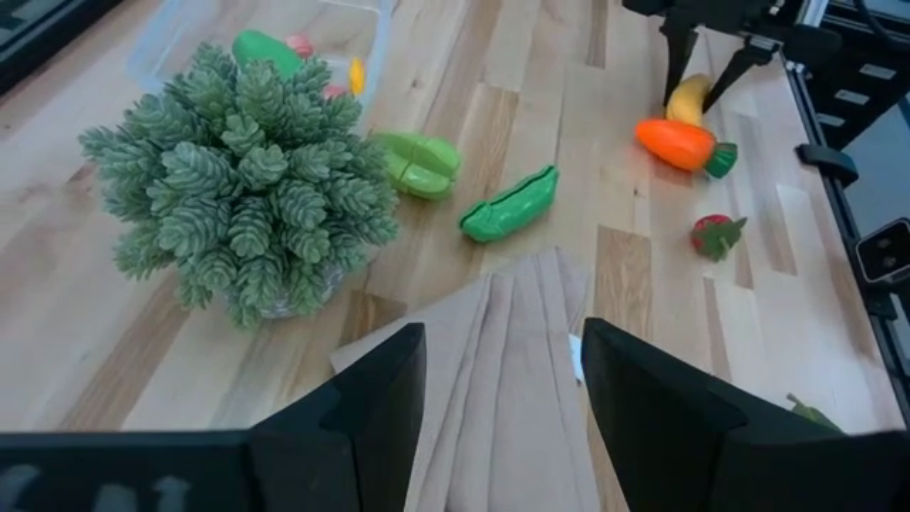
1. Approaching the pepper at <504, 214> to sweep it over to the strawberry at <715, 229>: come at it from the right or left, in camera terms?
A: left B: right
A
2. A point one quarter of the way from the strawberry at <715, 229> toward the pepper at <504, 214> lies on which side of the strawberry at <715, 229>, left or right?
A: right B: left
B
